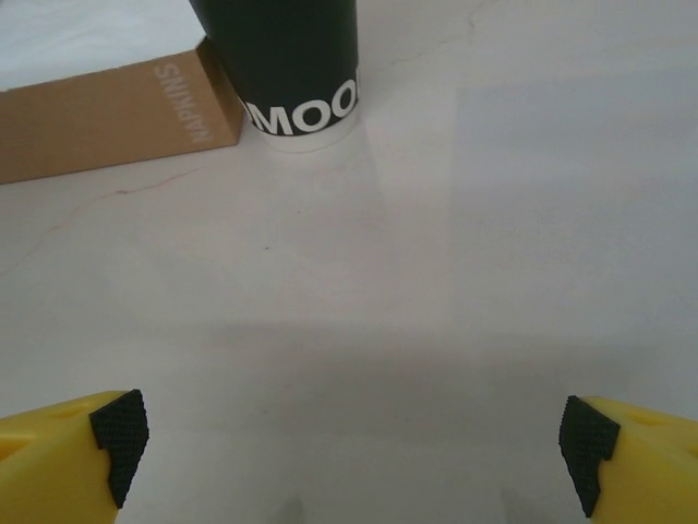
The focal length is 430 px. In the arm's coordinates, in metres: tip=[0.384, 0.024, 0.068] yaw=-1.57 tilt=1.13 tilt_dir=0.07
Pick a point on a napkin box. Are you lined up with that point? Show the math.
Napkin box: pixel (109, 120)
Going straight down, the gripper lands at: (376, 472)
Error right in the image ≈ -0.139 m
Error up in the image ≈ 0.173 m
Image right, in the arm's axes = (cos(yaw), sin(yaw)) = (cos(-1.57), sin(-1.57)) = (0.001, -1.000)
Image up, in the arm's axes = (-sin(yaw), cos(yaw)) = (1.000, 0.001)
Move = error right × image right + error up × image up = -0.139 × (0.001, -1.000) + 0.173 × (1.000, 0.001) = (0.173, 0.139) m
New position = tip + move = (0.384, 0.024) + (0.173, 0.139) = (0.557, 0.163) m
Distance to move = √(0.173² + 0.139²) = 0.222 m
Lined up (within 0.02 m)? 0.222 ≥ 0.02, so no
